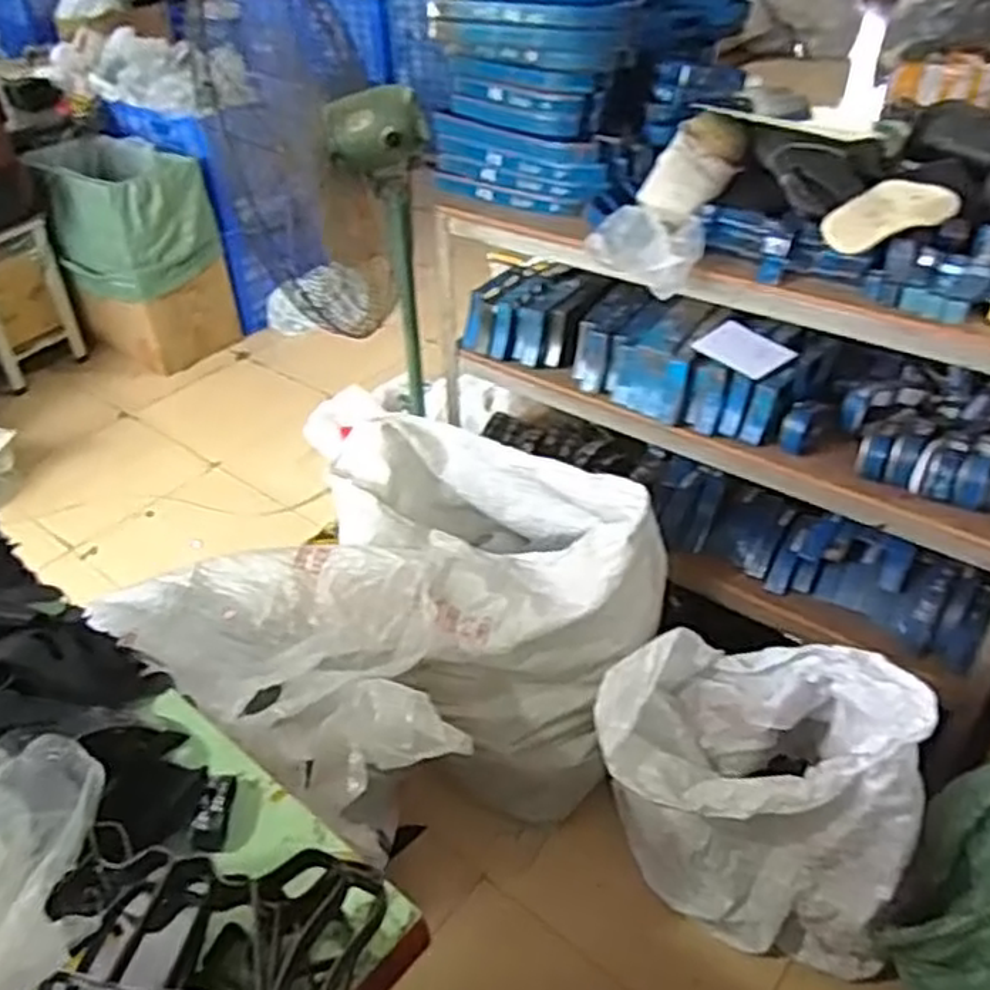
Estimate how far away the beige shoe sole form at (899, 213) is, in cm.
125.1
